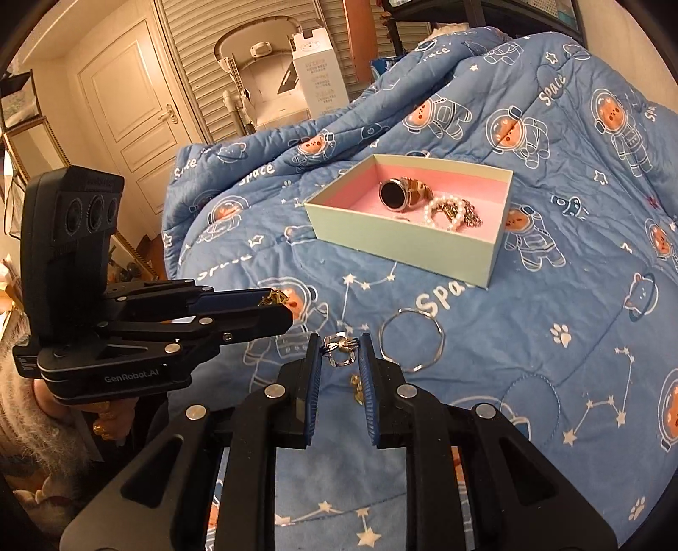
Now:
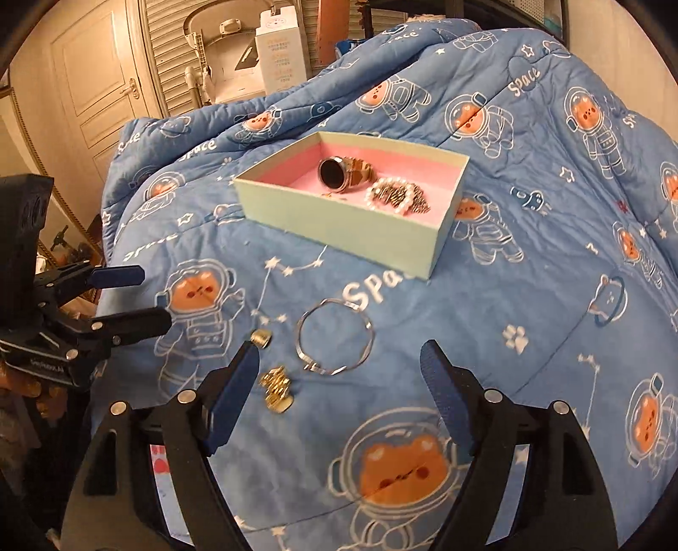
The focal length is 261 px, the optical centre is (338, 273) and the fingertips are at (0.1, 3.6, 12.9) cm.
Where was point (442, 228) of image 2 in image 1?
[496, 242]
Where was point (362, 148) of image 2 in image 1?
[416, 169]
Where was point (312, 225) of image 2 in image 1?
[381, 243]
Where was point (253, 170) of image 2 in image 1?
[321, 194]
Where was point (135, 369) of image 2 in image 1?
[221, 379]
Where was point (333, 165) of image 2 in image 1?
[394, 187]
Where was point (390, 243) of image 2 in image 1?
[452, 257]
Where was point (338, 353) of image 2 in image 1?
[416, 354]
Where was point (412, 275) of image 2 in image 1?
[473, 284]
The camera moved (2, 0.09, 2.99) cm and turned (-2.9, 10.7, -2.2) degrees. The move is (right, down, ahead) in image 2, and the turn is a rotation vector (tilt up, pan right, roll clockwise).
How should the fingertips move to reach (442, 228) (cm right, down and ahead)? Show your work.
Same point in image 1: (496, 242)
Lens distortion: too large to triangulate
Depth by eye ≈ 16.3 cm
Right of the camera ≈ 6.9 cm
Down from the camera ≈ -3.0 cm
From the fingertips = (right, down, depth) - fingertips = (6.9, -3.0, 16.3) - (0.1, 3.6, 12.9) = (6.8, -6.6, 3.4) cm
If I closed now, would that point be between the fingertips? no
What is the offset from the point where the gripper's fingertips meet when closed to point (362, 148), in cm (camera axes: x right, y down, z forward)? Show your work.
Same point in image 1: (416, 169)
Lens distortion: too large to triangulate
Depth by eye ≈ 29.6 cm
Right of the camera ≈ 3.0 cm
Down from the camera ≈ -15.5 cm
From the fingertips = (right, down, depth) - fingertips = (3.0, -15.5, 29.6) - (0.1, 3.6, 12.9) = (2.9, -19.1, 16.7) cm
If I closed now, would that point be between the fingertips? no
